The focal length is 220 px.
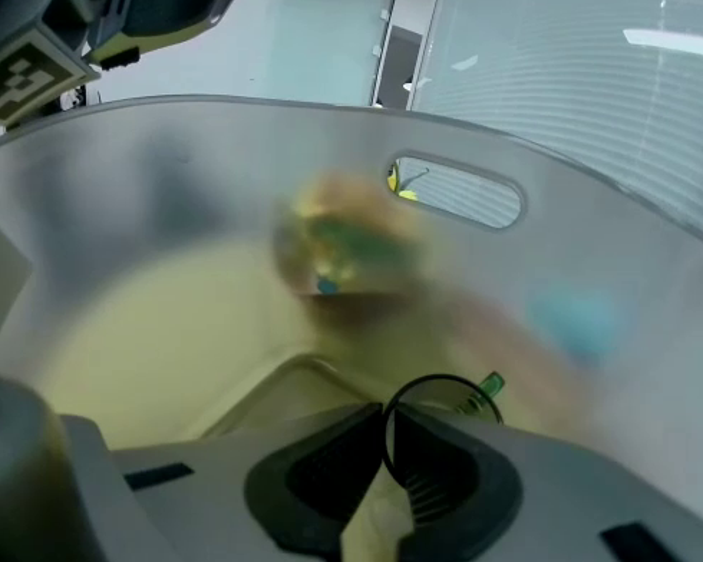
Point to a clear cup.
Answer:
(462, 392)

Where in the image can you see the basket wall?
(617, 271)

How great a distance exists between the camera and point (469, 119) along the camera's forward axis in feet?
1.618

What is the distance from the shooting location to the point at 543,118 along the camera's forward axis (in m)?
0.298

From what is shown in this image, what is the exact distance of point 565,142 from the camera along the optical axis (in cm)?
26.8

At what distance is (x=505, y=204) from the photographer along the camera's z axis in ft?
1.472

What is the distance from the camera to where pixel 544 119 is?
0.973ft
